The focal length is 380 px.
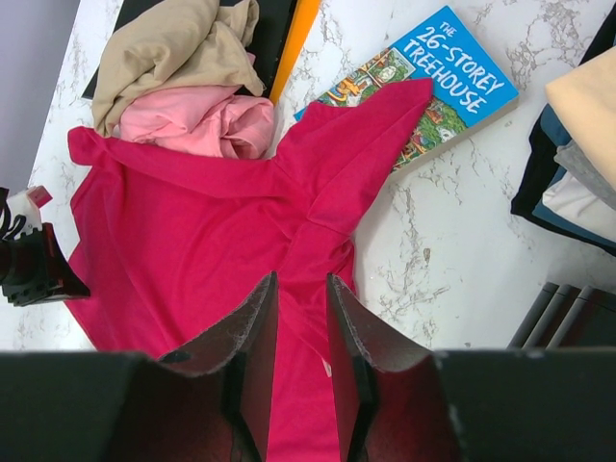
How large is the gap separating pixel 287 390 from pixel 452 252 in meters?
0.239

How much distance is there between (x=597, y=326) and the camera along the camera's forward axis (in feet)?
0.635

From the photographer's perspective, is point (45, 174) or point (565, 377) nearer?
point (565, 377)

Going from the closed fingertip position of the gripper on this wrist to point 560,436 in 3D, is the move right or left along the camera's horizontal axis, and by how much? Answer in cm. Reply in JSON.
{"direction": "right", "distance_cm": 2.2}

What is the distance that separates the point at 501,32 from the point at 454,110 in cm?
10.3

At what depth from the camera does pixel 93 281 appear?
57.6 cm

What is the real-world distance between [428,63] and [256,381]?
0.390 meters

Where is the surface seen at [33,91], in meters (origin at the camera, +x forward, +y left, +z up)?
(0.692, 0.507, 0.260)

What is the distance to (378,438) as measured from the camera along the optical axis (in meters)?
0.061

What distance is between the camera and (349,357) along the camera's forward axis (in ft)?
0.252

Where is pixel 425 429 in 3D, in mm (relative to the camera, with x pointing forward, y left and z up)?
(40, -13, -21)

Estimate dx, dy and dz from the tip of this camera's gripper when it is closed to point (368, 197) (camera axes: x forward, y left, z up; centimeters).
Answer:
(23.2, -6.5, 5.5)

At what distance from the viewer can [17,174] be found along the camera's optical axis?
2.317 feet

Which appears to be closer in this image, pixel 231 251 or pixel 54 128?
pixel 231 251

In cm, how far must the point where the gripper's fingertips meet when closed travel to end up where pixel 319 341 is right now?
27.5

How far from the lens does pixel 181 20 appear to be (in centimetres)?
45.6

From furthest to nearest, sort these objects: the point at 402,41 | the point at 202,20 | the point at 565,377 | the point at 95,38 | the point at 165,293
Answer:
the point at 95,38 → the point at 165,293 → the point at 202,20 → the point at 402,41 → the point at 565,377

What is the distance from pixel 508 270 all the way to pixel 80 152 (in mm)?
596

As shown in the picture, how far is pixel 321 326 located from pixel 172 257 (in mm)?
240

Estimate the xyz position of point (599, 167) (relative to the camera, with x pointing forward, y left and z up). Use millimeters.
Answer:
(237, -186, 41)

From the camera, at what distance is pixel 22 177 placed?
713 mm

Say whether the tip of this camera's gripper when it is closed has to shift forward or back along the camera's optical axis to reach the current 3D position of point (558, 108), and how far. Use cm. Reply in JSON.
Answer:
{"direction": "forward", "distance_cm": 9.4}

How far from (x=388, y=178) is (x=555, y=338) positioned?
22.2 cm

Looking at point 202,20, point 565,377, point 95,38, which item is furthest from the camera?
point 95,38

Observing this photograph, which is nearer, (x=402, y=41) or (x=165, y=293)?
(x=402, y=41)

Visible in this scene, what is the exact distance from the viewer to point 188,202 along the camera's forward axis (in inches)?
20.44

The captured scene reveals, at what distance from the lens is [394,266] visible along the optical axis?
0.402 meters
